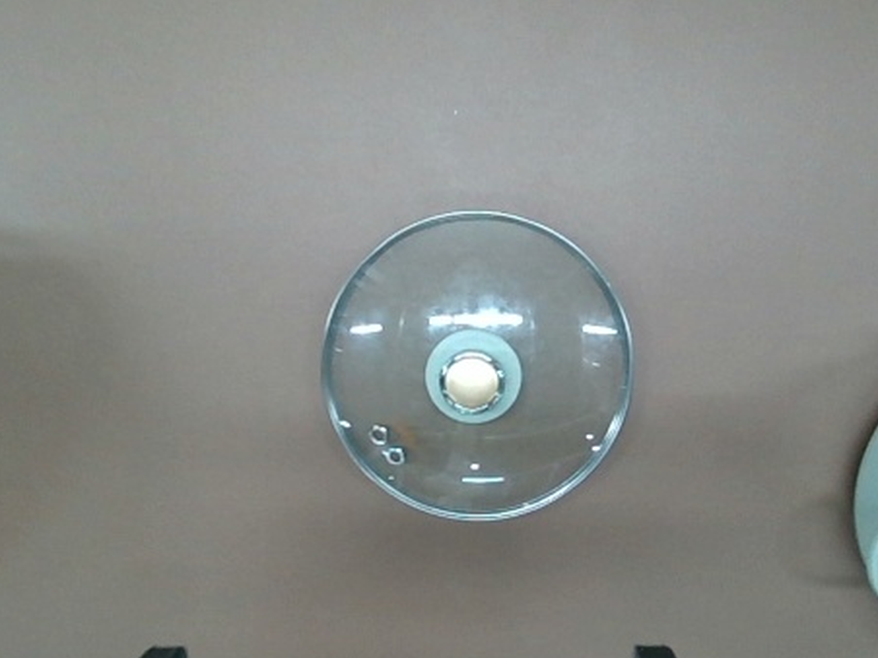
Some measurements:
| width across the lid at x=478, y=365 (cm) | 24 |
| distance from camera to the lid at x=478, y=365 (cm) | 56 |
